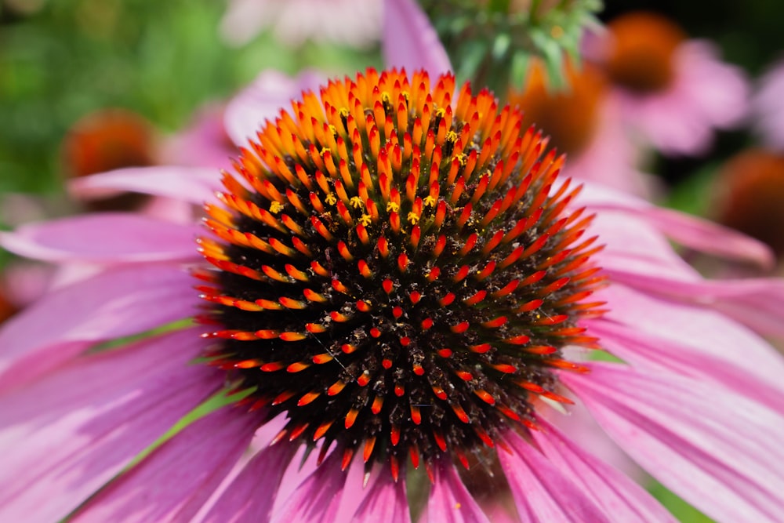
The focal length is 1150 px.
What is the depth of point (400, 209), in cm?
10.1
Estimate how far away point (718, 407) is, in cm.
10.0
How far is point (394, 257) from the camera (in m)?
0.099
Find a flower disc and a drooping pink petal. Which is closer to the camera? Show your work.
Flower disc: pixel (398, 270), depth ≈ 9.8 cm
Drooping pink petal: pixel (679, 225), depth ≈ 12.2 cm
Comparison: 9.8 < 12.2
Closer to the camera: flower disc
